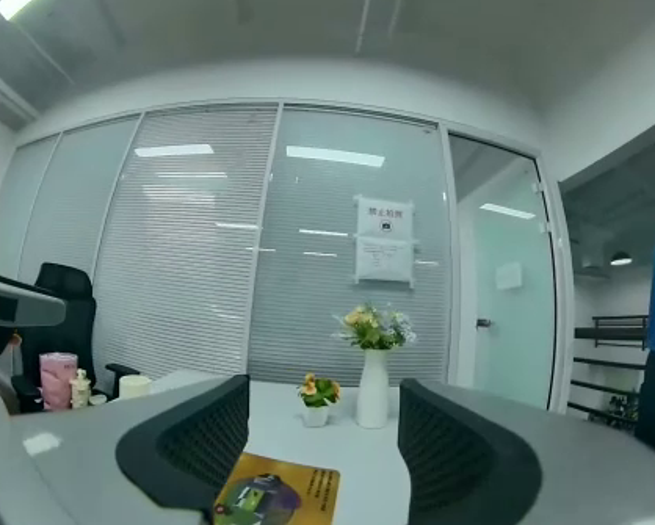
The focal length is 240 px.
Question: Which is the far one, the surface at (466,132) or the surface at (138,315)?
(A) the surface at (466,132)
(B) the surface at (138,315)
Answer: (A) the surface at (466,132)

Question: What's the camera depth reading for the surface at (311,140)?
(A) 262 centimeters
(B) 133 centimeters
(C) 67 centimeters
Answer: (B) 133 centimeters

Question: how far away is the surface at (491,193) from the camera in this shot
(A) 369 centimeters
(B) 142 centimeters
(C) 596 centimeters
(D) 229 centimeters
Answer: (B) 142 centimeters

Question: How far does the surface at (138,315) sit from the surface at (491,193)?
(A) 357 centimeters
(B) 234 centimeters
(C) 153 centimeters
Answer: (B) 234 centimeters

Question: Distance between the surface at (364,253) and the surface at (466,132) please
(A) 218 centimeters
(B) 116 centimeters
Answer: (B) 116 centimeters

Question: What's the depth to the surface at (364,253)?
(A) 122 centimeters
(B) 31 centimeters
(C) 62 centimeters
Answer: (A) 122 centimeters

